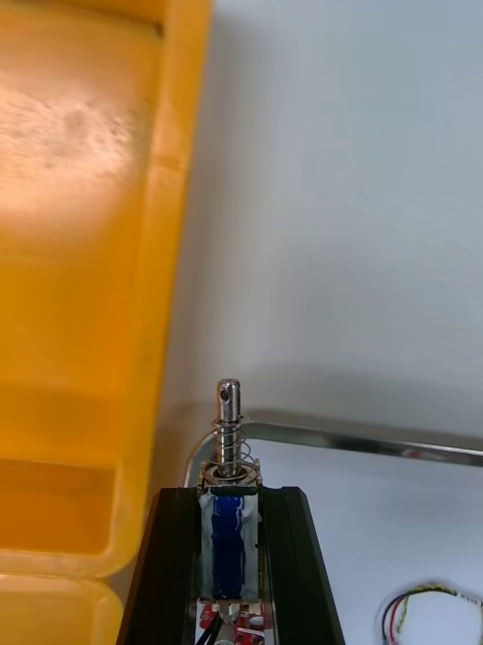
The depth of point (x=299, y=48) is 21.5 cm.
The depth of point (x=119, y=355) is 24.7 cm.
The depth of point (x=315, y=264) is 24.5 cm.
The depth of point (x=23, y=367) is 24.4 cm.
